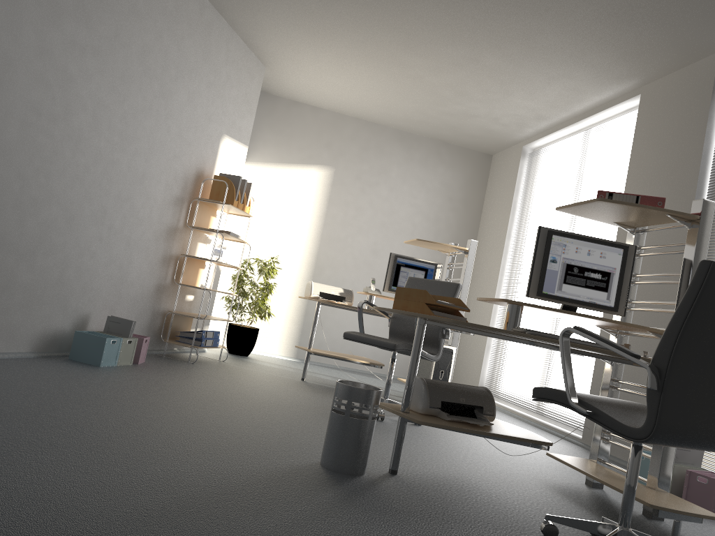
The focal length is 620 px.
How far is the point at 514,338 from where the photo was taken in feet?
9.08

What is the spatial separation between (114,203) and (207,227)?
4.24 feet

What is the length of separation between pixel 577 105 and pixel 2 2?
15.3 feet

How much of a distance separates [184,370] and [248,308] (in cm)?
192

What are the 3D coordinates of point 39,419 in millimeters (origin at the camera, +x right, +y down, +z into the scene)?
(-1290, 616, 2511)

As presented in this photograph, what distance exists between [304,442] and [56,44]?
9.00 feet

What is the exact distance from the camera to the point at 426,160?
7.66 metres

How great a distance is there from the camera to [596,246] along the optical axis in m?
3.20

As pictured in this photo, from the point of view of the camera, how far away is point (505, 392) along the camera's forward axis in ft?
21.0

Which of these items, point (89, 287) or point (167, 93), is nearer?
point (89, 287)

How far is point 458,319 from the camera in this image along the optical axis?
2927 mm

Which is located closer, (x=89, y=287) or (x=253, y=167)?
(x=89, y=287)

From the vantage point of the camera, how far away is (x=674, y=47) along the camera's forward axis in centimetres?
443

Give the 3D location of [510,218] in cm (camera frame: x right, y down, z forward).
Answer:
(173, -57, 703)

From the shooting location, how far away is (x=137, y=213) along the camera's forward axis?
187 inches

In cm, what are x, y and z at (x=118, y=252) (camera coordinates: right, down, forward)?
(-178, -11, 461)

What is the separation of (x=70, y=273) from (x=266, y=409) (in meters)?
1.64

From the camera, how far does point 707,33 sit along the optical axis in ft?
13.7

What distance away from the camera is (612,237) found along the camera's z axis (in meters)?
5.41

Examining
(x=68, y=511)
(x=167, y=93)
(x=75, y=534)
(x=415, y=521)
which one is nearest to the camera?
(x=75, y=534)

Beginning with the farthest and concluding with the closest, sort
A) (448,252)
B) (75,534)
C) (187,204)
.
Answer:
1. (448,252)
2. (187,204)
3. (75,534)

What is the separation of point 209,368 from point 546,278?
297cm

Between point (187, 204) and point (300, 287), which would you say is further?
point (300, 287)
